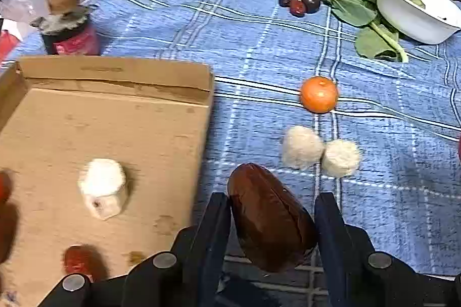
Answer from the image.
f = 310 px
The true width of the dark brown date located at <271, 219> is 26 millimetres.
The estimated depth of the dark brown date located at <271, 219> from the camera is 105 millimetres.
